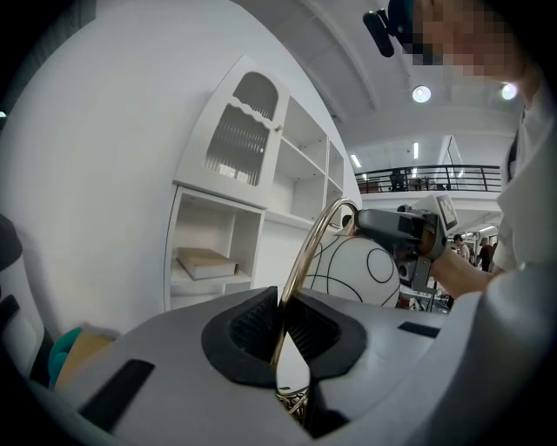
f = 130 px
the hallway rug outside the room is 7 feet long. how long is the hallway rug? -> the hallway rug is 7 feet long.
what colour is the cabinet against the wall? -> the cabinet is white.
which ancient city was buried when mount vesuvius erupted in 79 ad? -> pompeii, in roman italy
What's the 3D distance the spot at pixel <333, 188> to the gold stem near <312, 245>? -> around 93.3cm
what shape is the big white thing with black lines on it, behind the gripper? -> it looks round.
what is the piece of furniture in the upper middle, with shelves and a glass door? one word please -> cabinet
